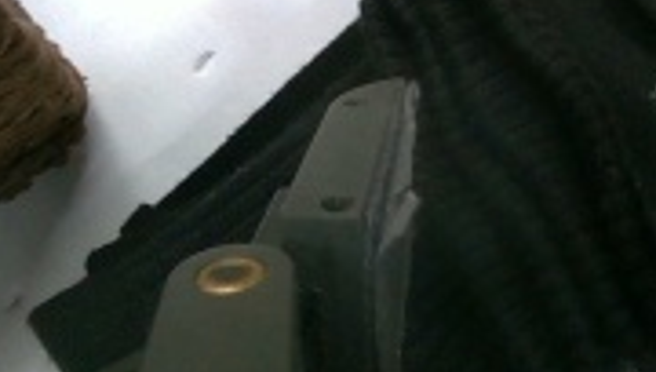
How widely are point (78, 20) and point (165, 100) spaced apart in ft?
0.076

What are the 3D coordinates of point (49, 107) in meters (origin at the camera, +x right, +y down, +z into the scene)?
(-0.042, -0.013, 0.130)

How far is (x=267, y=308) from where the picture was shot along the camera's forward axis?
6.6 cm

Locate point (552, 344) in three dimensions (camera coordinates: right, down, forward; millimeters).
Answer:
(33, 23, 115)

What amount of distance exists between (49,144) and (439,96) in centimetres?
6.6

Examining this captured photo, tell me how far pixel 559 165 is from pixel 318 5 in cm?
6.9

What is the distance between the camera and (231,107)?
0.160 m

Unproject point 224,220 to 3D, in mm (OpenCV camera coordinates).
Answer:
(-16, 5, 130)

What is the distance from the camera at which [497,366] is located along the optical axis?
0.400 feet

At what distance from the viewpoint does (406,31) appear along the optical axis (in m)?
0.142

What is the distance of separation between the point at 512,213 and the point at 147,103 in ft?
0.252

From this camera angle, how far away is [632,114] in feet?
0.405

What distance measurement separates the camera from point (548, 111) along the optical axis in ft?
0.411

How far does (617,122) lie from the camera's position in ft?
0.398

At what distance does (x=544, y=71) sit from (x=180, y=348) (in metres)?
0.081

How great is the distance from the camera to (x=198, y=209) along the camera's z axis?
0.131 meters

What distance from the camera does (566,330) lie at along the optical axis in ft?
0.372

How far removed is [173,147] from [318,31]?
0.037 metres
